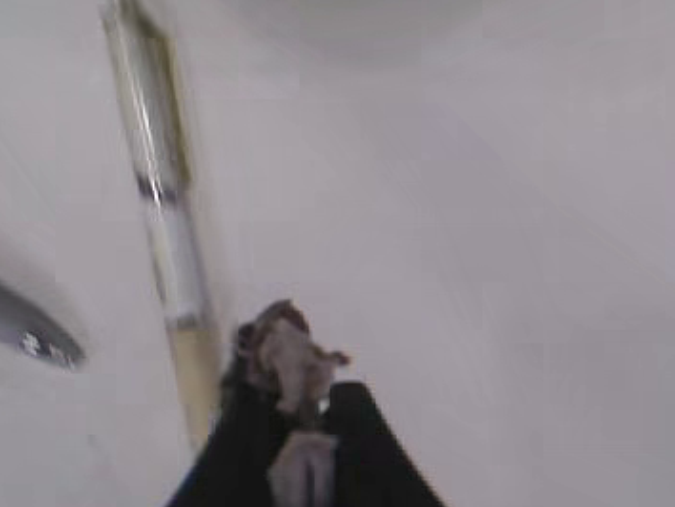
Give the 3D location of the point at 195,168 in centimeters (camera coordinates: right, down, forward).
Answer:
(-4.1, -2.4, 26.6)

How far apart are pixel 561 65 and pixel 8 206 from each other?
0.16 meters

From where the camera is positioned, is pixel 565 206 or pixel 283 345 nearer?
pixel 283 345

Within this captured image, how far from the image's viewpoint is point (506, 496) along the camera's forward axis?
27.6cm

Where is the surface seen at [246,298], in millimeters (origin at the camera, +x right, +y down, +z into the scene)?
(-26, 13, 271)

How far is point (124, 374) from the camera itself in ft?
0.91

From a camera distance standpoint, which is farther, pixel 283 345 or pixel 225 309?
pixel 225 309

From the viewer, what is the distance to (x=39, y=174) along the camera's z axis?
268mm

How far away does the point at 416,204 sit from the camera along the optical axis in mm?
266

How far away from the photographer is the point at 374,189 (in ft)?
0.87

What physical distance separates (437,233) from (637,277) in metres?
0.06

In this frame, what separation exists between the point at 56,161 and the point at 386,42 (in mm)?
100

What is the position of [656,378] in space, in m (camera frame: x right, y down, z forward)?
(0.090, 0.035, 0.270)

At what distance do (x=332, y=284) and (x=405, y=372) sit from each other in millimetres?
33

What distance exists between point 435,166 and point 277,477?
17.7cm

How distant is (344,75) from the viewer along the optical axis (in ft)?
0.85

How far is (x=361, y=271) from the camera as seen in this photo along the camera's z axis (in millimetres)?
269

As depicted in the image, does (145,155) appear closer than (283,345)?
No

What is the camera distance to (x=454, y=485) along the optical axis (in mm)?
277

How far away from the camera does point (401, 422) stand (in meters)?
0.28

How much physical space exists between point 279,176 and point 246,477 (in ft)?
0.58
